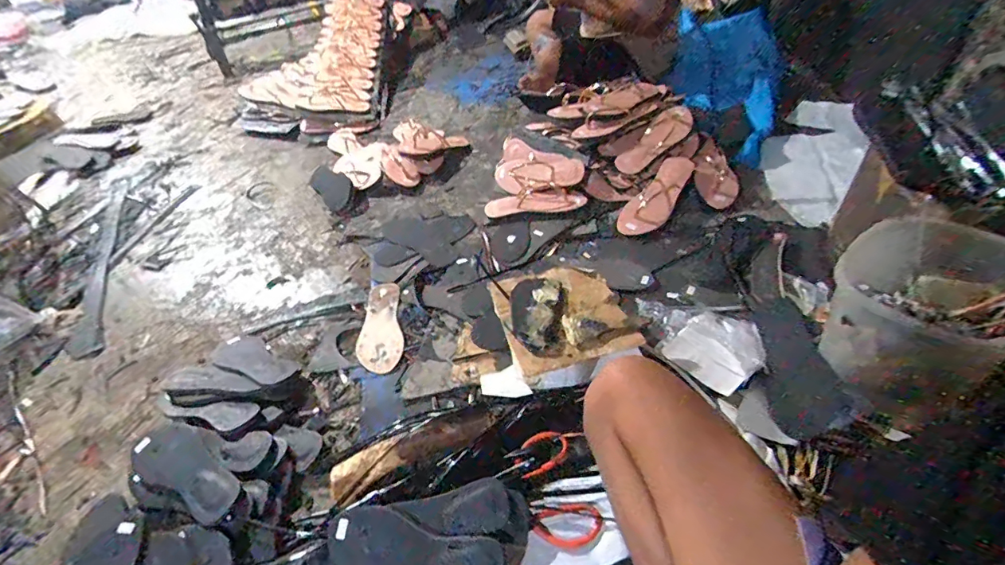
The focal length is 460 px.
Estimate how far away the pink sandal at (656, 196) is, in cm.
108.8
